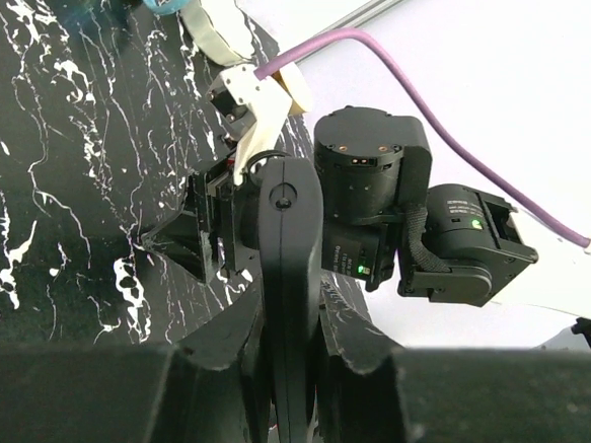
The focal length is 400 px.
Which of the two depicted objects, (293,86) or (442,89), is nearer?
(293,86)

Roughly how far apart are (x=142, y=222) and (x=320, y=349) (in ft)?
1.06

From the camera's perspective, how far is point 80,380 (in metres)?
0.03

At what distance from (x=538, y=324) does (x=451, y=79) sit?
0.52 m

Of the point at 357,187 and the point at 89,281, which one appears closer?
the point at 357,187

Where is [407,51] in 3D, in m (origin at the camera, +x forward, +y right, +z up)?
(0.866, 0.245, 0.373)

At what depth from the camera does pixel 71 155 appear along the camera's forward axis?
0.33 meters

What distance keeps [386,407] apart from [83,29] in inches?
18.45

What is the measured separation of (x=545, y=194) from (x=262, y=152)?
2.209 ft

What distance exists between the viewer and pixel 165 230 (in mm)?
329

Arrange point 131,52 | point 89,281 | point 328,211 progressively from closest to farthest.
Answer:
point 328,211, point 89,281, point 131,52

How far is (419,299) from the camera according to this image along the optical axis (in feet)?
2.76

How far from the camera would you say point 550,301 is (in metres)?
0.29

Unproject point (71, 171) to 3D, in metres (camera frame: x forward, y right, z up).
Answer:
(0.323, -0.184, 0.041)

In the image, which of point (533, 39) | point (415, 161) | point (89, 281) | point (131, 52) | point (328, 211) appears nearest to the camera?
point (415, 161)

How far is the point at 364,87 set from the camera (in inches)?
35.71

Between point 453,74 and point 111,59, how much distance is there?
677mm

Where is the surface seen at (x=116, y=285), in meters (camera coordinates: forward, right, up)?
(0.322, -0.147, -0.052)

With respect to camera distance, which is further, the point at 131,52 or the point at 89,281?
the point at 131,52

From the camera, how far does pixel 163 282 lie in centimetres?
36.7

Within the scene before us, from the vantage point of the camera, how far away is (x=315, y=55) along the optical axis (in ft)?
3.16

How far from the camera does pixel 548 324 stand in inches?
28.86

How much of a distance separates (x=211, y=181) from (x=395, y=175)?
0.12m
